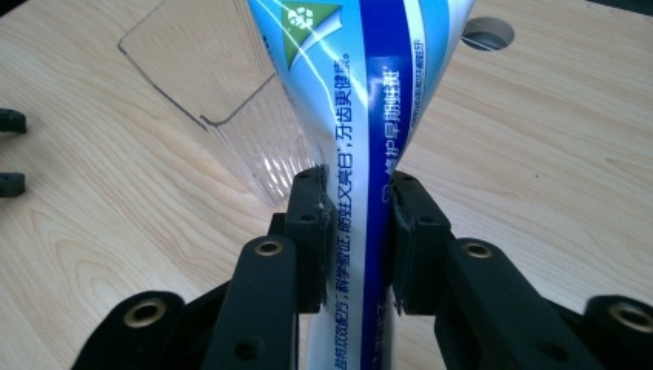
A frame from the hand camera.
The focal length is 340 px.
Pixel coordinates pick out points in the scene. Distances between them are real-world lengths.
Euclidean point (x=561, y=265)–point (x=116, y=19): 0.514 m.
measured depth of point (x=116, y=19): 0.403 m.
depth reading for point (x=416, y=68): 0.078 m.
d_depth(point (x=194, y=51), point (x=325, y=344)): 0.145 m.
